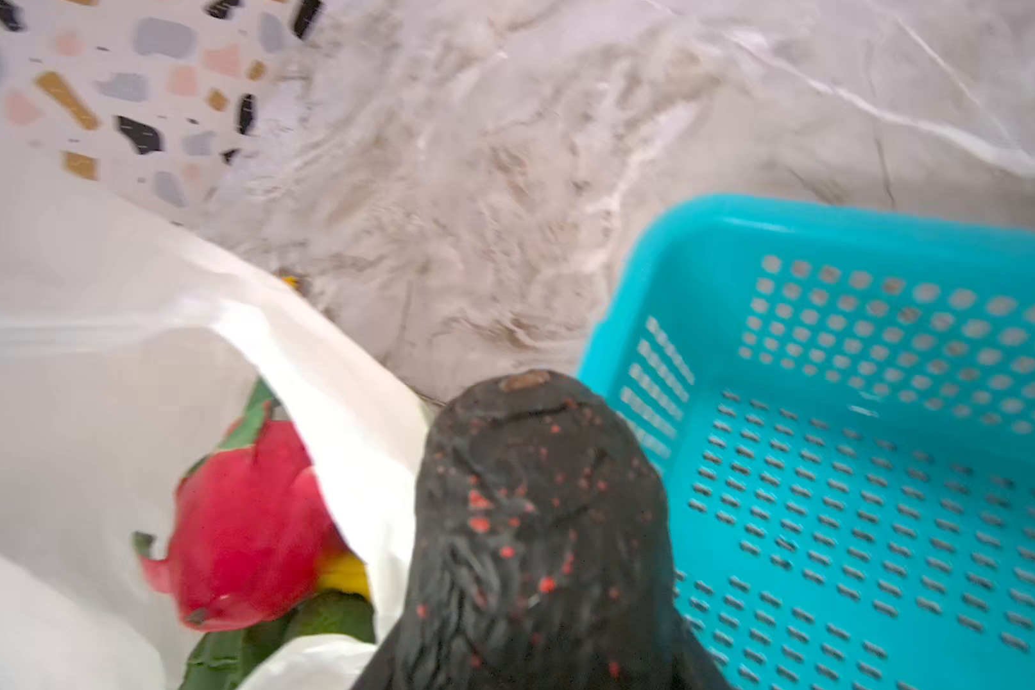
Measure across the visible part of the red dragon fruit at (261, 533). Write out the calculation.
Physical size: about 8.5 cm
Opposite edges: (187, 473), (317, 578)
Size in the image = sqrt((317 - 187)^2 + (578 - 473)^2) = 167 px
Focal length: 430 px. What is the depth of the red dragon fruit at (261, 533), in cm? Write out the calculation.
Depth = focal length * physical size / size in the image = 430 * 8.5 / 167 = 21.9 cm
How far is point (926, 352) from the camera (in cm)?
18.1
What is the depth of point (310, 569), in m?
0.23
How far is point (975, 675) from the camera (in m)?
0.19
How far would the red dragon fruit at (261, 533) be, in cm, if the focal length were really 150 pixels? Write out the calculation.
Depth = focal length * physical size / size in the image = 150 * 8.5 / 167 = 7.6 cm
